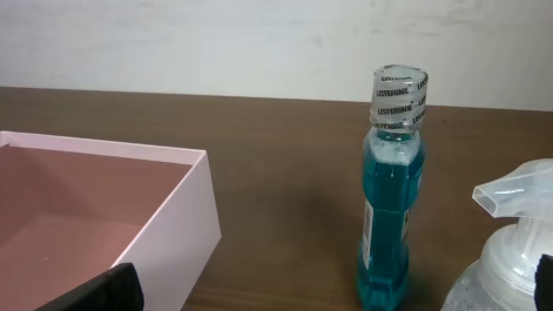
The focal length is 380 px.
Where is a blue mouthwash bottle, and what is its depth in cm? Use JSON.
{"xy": [392, 144], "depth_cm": 21.6}
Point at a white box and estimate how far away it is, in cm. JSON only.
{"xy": [59, 197], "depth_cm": 36.0}
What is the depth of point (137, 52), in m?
0.620
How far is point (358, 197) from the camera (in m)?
0.403
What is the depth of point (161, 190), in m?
0.330
